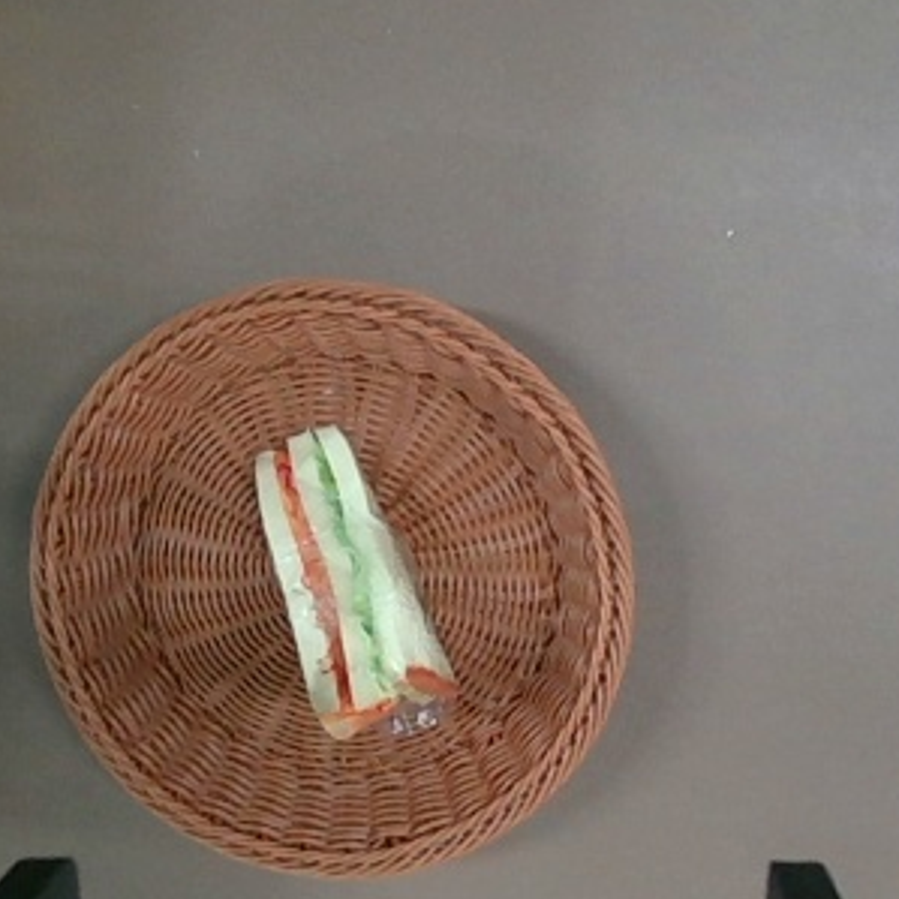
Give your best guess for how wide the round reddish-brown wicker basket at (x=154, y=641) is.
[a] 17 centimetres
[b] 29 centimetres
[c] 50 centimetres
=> b
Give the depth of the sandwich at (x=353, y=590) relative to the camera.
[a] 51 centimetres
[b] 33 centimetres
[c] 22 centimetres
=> a
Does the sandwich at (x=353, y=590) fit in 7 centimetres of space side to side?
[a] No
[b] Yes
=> b
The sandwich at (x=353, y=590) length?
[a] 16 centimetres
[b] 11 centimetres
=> a
